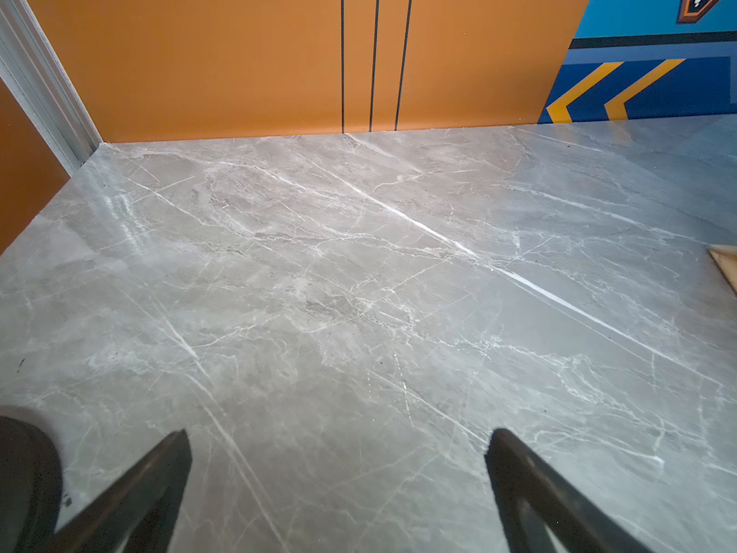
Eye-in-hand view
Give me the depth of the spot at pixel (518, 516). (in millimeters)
90 mm
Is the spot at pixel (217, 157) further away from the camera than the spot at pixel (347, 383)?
yep
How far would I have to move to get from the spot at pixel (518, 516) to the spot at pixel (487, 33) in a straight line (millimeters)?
440 mm
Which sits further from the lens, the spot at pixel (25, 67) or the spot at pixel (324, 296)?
the spot at pixel (25, 67)
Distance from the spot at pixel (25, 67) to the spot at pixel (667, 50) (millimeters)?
746 mm
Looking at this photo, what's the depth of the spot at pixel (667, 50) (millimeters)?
419 mm
